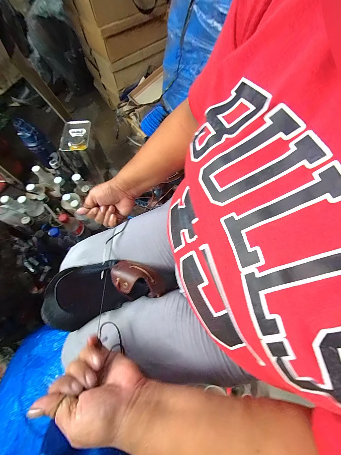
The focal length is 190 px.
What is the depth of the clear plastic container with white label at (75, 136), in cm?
74.5
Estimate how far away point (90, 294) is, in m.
0.288
